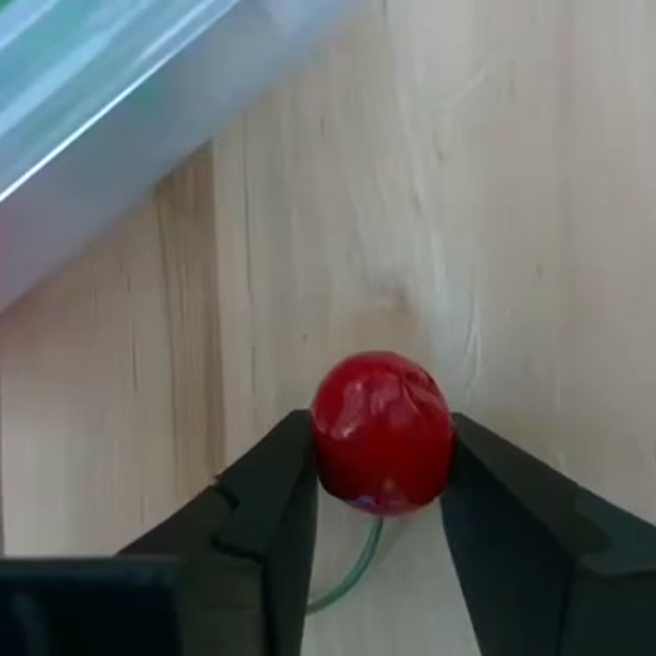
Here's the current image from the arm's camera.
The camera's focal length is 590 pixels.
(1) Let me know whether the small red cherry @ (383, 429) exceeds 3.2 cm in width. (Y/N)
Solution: N
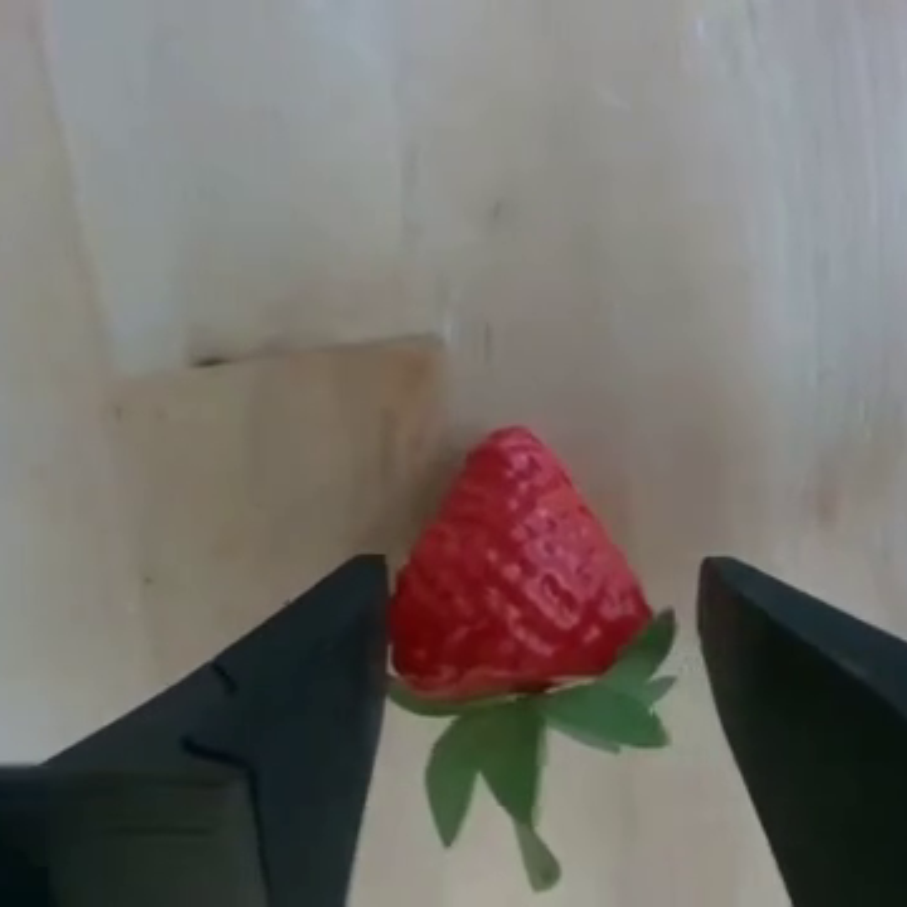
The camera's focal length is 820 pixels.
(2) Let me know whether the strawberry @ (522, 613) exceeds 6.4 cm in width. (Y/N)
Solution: N
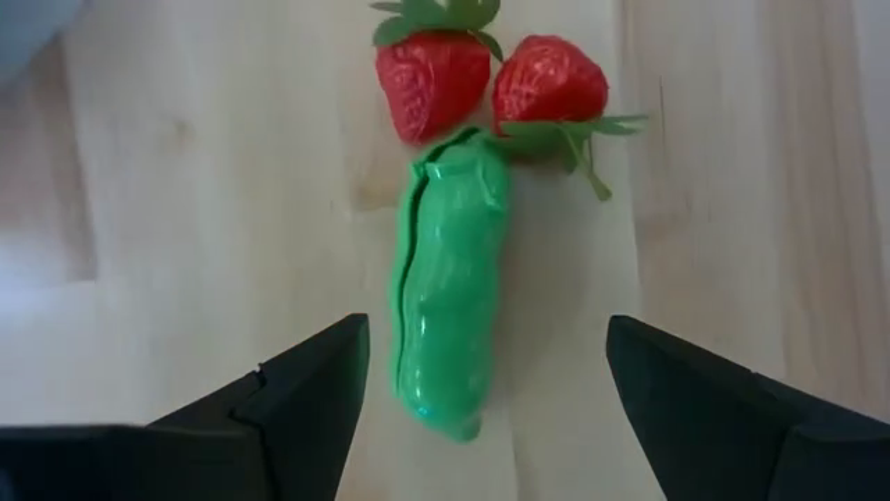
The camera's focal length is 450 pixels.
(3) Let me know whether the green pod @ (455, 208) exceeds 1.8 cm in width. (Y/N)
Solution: Y
